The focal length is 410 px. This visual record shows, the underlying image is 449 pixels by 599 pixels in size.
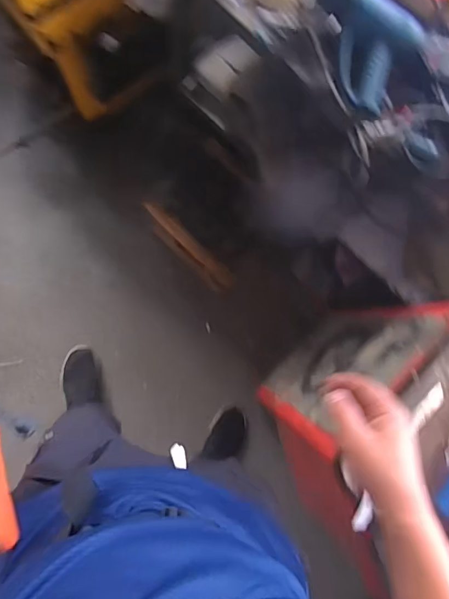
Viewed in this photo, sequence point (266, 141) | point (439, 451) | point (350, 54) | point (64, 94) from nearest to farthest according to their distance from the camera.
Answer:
point (439, 451)
point (350, 54)
point (266, 141)
point (64, 94)

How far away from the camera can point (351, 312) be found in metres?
1.434

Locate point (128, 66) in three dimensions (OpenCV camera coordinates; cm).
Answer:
(-28.7, -69.8, 118.6)

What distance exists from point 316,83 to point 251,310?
76.8cm

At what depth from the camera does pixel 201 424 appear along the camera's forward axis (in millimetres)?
1351

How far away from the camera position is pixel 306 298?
1394 mm

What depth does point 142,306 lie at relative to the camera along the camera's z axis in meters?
1.410

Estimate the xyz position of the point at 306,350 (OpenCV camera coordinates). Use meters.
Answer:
(0.229, 0.142, 1.160)

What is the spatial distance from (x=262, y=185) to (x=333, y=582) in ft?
3.416

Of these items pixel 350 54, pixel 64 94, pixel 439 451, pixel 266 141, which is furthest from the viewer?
pixel 64 94

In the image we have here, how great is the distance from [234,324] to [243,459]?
42.4 cm

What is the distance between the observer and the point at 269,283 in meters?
1.407

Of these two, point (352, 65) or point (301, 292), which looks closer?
point (352, 65)

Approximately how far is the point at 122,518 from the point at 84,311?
1097 mm

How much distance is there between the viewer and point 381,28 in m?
0.746

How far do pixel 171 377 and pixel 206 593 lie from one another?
3.624 ft

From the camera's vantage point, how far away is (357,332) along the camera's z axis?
98.8cm

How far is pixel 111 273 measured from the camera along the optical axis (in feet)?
4.638

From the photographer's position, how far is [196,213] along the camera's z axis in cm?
109.9

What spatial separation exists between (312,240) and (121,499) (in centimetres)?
98.3

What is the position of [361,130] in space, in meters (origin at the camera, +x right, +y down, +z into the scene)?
(0.274, -0.338, 0.795)

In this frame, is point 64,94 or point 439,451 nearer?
point 439,451

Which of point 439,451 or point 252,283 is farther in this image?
point 252,283
